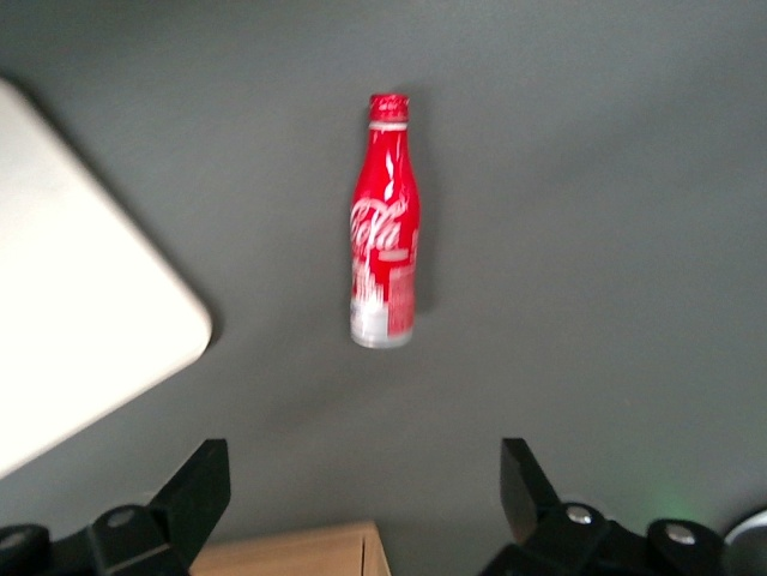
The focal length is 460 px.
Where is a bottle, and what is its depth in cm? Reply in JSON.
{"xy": [385, 219], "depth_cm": 33.7}
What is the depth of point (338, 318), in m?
0.411
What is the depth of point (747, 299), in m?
0.425
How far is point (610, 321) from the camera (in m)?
0.426
